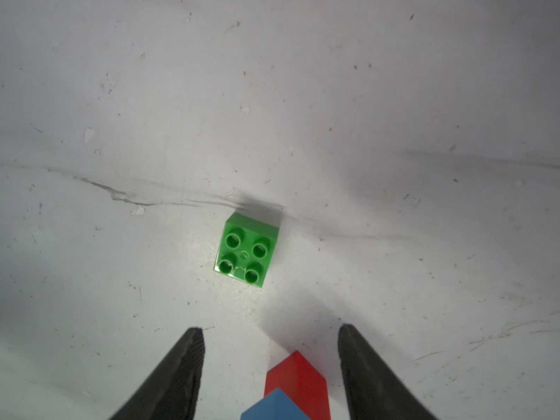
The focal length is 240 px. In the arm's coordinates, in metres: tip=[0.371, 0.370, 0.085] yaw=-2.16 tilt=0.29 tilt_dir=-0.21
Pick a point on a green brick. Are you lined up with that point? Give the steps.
Green brick: at (248, 242)
Going straight down, the gripper lands at: (281, 266)
Gap right in the image: about -0.018 m
Gap up in the image: about 0.022 m
Image right, in the arm's axes = (cos(yaw), sin(yaw)) = (cos(-2.16), sin(-2.16)) = (-0.556, -0.831)
Image up, in the arm's axes = (-sin(yaw), cos(yaw)) = (0.831, -0.556)
Move = gap right * image right + gap up * image up = -0.018 * (-0.556, -0.831) + 0.022 * (0.831, -0.556) = (0.028, 0.003) m
New position = tip + move = (0.371, 0.370) + (0.028, 0.003) = (0.399, 0.373) m
Distance to move = sqrt(0.028^2 + 0.003^2) = 0.028 m
Lined up (within 0.02 m)? 0.028 >= 0.02, so no
